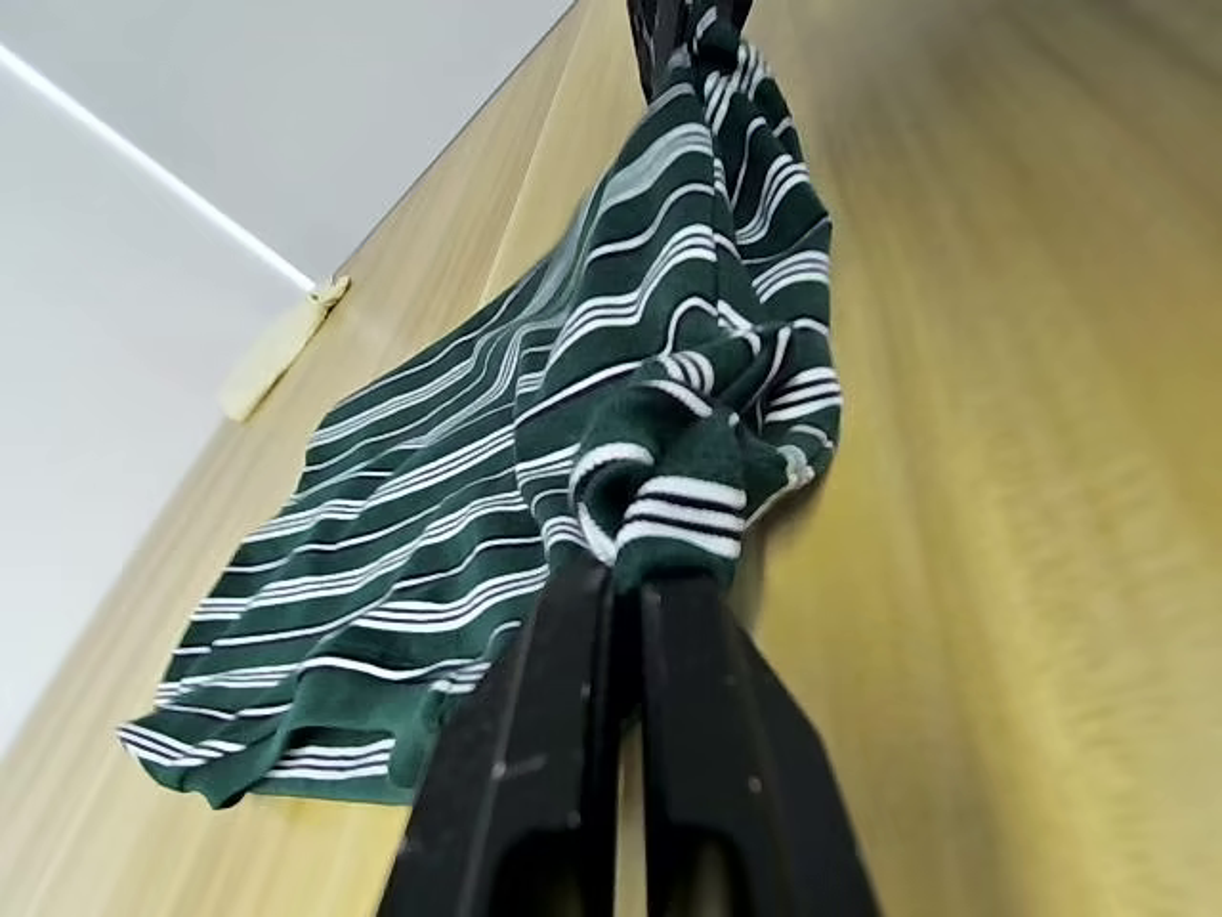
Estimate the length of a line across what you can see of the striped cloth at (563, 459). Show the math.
Physical size ≈ 24.8 cm
Edge pixels: (269, 792), (808, 183)
Size in the image = √((808 − 269)² + (792 − 183)²) = 813 px
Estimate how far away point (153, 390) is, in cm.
74.8
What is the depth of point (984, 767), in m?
0.090
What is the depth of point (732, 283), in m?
0.145
